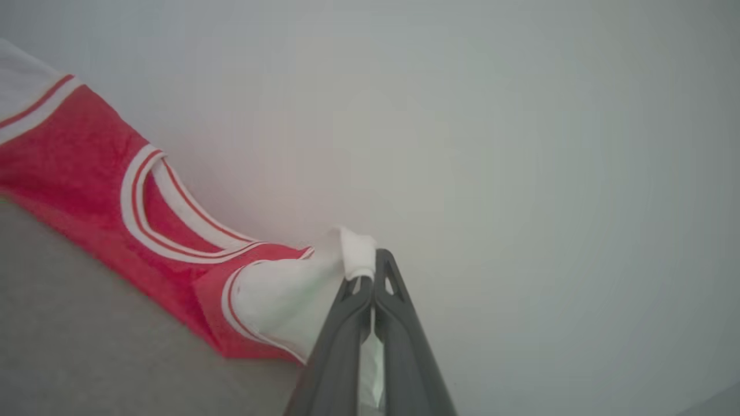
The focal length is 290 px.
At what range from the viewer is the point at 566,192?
19.5 centimetres

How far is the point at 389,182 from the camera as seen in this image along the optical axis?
23.0 centimetres

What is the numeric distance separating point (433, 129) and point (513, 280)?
0.450 ft

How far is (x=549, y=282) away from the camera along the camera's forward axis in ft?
0.73

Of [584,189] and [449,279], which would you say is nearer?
[584,189]

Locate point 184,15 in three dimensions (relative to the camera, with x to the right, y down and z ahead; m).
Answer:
(-0.151, -0.157, 0.227)

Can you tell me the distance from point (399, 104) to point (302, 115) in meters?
0.08

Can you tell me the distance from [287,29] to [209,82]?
0.285ft

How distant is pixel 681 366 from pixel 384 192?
0.28m

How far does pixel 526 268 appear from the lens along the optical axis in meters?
0.22

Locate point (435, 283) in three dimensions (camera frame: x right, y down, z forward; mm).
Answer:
(58, 68, 252)

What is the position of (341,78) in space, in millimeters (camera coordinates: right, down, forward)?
(-20, -95, 209)

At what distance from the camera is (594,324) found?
22.4 centimetres

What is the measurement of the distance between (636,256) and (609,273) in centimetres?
2.1

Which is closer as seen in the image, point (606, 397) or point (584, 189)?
point (584, 189)

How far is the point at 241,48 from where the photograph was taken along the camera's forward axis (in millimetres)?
223

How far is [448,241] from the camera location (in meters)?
0.23

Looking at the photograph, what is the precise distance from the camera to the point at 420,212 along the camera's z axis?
23.1 centimetres

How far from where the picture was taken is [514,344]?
252 millimetres

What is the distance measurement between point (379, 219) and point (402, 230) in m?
0.02
